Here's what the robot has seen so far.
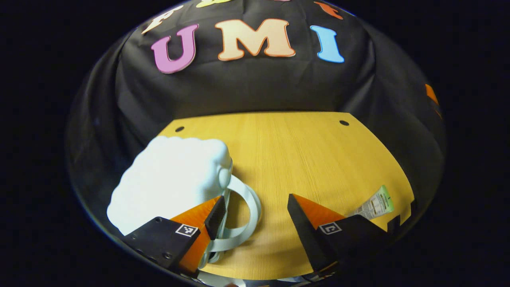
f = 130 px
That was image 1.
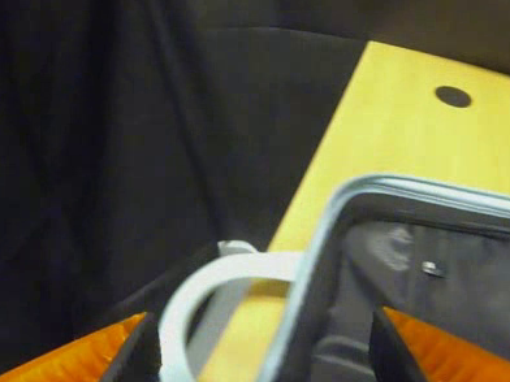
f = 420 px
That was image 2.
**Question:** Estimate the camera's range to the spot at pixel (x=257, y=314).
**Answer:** 0.270 m

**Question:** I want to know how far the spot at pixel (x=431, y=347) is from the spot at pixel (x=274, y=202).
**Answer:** 0.778 m

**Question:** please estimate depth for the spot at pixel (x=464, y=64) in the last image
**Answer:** 0.563 m

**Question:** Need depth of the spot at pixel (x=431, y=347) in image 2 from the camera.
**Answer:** 0.102 m

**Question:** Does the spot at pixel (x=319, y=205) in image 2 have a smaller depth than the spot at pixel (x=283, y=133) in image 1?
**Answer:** yes

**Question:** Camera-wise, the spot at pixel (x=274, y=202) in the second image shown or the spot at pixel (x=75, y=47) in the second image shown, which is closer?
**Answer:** the spot at pixel (x=75, y=47) in the second image shown

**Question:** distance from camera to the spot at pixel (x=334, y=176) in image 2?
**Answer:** 0.388 m

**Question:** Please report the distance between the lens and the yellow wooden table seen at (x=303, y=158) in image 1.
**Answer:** 0.348 m

